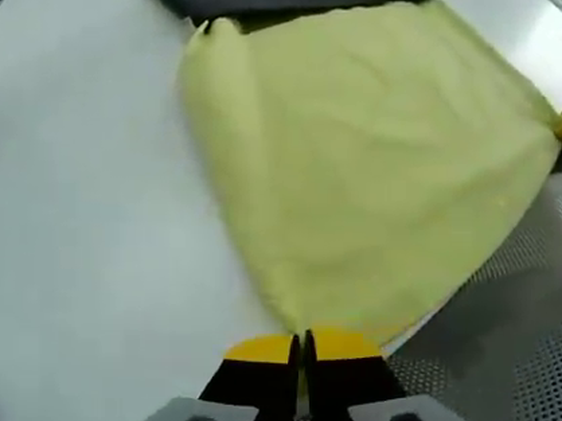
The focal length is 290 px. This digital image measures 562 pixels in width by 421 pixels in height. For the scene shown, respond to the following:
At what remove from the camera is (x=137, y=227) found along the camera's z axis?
0.136 metres

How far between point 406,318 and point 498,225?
9.5cm

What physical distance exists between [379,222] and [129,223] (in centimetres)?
13.3

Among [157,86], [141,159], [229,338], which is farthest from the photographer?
[157,86]

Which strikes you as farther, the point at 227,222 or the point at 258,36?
the point at 258,36

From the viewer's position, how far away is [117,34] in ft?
0.640

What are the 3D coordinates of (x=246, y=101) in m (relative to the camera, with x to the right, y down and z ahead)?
(-0.021, -0.063, 0.156)

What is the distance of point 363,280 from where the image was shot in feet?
0.434

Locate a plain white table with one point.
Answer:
[57, 205]

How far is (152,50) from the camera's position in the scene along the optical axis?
18.5 cm

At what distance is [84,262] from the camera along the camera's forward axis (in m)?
0.126

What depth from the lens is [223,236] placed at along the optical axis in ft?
0.451

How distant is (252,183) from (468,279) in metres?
0.134

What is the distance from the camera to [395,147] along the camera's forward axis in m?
0.163

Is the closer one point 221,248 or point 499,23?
point 221,248

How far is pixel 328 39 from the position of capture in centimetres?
19.8

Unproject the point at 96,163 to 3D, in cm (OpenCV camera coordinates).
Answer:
(-11.4, -2.8, 14.7)

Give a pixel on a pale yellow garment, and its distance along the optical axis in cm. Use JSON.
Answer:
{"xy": [373, 164], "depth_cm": 15.7}

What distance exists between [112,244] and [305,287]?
10.2 centimetres
